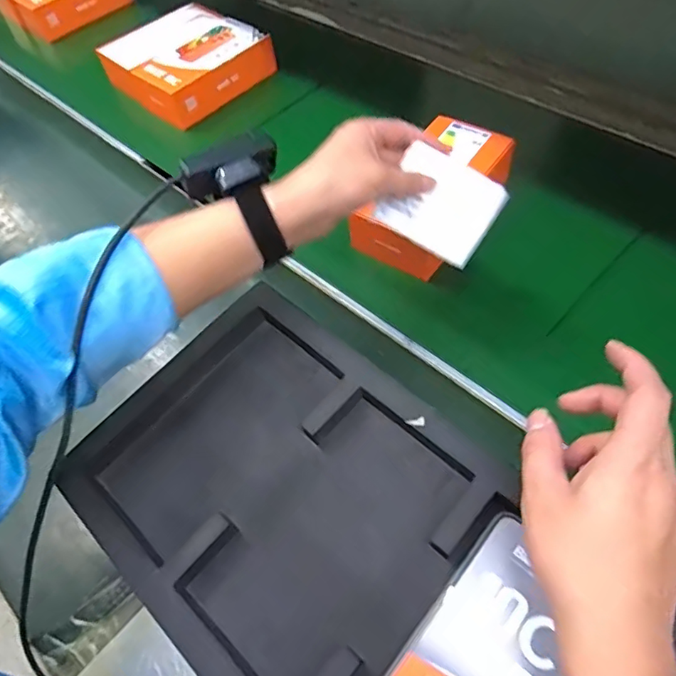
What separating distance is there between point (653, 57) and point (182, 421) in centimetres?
139.6

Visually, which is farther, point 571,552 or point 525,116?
point 525,116

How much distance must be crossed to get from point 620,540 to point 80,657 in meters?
0.401

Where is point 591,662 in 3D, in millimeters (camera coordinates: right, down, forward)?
(106, 136, 219)

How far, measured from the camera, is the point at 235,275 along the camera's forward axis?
0.386m

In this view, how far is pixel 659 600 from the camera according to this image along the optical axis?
23.3cm

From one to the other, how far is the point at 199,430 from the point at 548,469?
0.856ft

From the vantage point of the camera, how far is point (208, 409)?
42.1 cm

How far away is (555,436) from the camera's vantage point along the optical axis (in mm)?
287

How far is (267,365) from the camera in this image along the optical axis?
430mm

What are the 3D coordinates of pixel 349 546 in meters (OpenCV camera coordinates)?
(0.007, 0.141, 0.353)

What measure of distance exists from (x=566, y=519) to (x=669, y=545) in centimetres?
4.6

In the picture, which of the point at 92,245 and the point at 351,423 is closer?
the point at 92,245

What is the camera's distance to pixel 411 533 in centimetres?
34.7

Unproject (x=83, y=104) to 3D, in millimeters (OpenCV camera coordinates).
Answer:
(-555, -508, 1143)

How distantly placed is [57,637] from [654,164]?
4.589ft

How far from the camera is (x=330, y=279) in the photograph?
58.2 cm

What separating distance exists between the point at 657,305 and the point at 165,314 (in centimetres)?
61.7

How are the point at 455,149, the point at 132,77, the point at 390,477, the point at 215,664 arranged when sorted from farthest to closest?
1. the point at 132,77
2. the point at 455,149
3. the point at 390,477
4. the point at 215,664

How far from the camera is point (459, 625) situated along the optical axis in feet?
1.012

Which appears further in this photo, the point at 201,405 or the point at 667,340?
the point at 667,340

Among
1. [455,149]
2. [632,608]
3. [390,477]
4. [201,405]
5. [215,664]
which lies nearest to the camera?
[632,608]

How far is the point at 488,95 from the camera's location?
1.180m
